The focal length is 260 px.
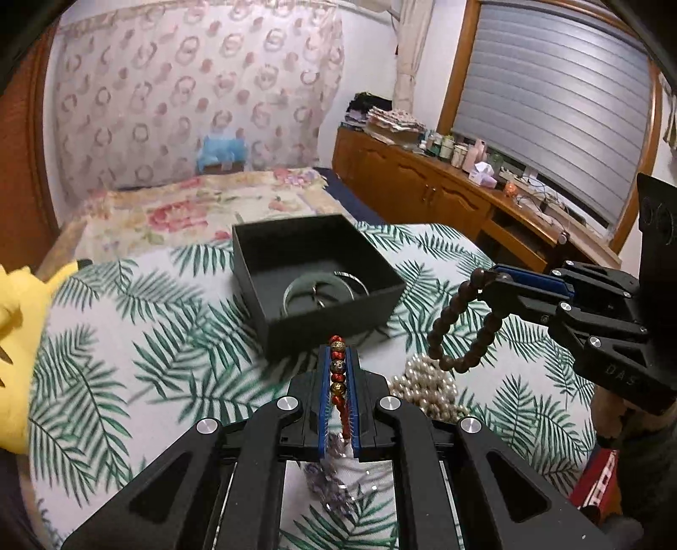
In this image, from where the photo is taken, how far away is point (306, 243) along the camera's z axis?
0.294 metres

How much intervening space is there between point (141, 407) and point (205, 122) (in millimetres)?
2007

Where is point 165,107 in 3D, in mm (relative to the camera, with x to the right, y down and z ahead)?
(-1200, -1257, 1177)

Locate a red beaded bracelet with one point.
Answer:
[337, 372]

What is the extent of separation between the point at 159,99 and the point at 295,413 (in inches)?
81.86

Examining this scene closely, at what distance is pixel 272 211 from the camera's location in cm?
100.6

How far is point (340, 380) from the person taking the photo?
4.15 inches

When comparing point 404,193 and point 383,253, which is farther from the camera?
point 404,193

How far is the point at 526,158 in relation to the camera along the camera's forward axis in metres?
1.173

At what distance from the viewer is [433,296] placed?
0.310 m

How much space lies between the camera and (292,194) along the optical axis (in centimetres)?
116.4

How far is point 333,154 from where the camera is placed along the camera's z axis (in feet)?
7.008

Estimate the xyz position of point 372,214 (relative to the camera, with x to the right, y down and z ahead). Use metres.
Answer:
(0.161, -0.341, 1.163)

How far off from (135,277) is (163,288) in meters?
0.049

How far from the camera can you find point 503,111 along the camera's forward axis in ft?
3.833

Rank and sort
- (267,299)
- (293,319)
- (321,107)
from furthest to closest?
(321,107)
(267,299)
(293,319)

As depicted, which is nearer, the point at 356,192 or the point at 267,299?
the point at 267,299

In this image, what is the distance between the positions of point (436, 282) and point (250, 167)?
77.29 inches
